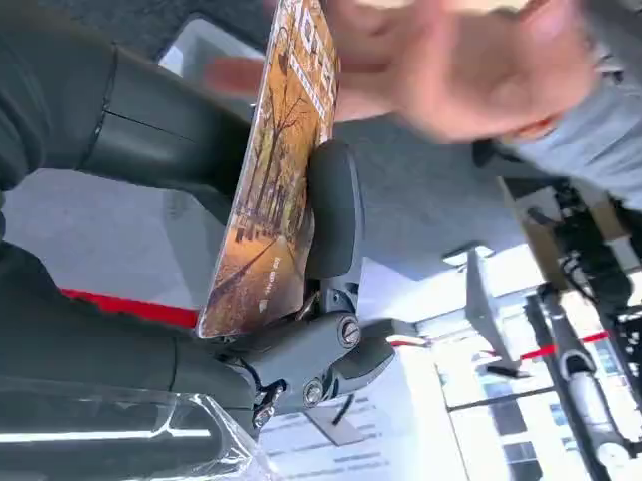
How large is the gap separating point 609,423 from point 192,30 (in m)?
1.77

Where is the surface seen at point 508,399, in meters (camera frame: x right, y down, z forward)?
(1.795, 1.531, 4.212)

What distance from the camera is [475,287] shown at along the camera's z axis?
10.519ft

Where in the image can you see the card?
(273, 180)

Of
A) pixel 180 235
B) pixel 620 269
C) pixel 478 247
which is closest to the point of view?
pixel 180 235

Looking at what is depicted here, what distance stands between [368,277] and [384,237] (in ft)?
2.17

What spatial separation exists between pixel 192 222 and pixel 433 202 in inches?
68.47

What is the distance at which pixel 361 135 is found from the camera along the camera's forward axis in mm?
1799

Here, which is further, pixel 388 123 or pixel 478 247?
pixel 478 247

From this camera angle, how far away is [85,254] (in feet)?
7.16

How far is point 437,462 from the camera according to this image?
4.08m

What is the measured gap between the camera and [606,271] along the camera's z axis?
60.64 inches

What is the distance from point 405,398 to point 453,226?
2.19 m

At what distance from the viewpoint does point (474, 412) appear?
167.38 inches

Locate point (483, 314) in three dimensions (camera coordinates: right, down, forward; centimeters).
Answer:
(114.8, 52.5, 312.1)

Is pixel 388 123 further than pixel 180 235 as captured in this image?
Yes

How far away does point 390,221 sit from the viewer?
2.59 metres

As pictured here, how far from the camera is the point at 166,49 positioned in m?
1.22
